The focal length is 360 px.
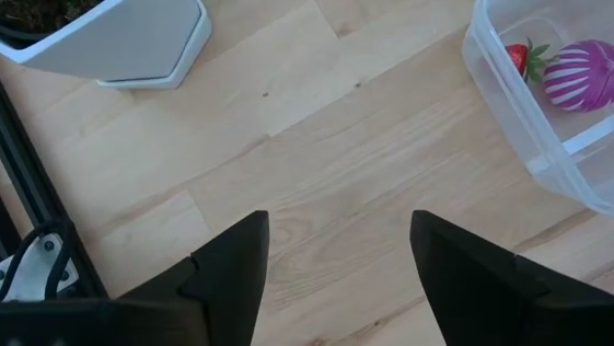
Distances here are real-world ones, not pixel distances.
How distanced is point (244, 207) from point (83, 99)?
0.635 feet

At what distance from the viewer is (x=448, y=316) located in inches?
3.33

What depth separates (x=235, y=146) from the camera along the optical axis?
0.329 metres

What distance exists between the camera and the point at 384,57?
31.5cm

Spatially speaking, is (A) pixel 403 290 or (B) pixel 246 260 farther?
(A) pixel 403 290

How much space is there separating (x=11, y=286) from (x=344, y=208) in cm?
30.6

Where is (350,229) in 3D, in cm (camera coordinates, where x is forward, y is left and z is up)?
(31.7, -3.9, -5.0)

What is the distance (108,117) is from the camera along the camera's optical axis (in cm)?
34.3

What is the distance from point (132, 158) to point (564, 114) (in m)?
0.392

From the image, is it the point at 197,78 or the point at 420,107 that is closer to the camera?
the point at 420,107

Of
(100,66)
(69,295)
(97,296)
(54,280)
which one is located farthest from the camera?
(97,296)

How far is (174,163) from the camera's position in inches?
13.21

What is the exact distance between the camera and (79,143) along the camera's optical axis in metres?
0.346

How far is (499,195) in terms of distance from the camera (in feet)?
0.996

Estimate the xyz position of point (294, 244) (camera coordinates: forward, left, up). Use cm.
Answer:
(32.2, 1.1, -6.5)

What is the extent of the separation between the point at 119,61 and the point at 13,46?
0.218 feet

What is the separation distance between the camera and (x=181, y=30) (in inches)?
11.38
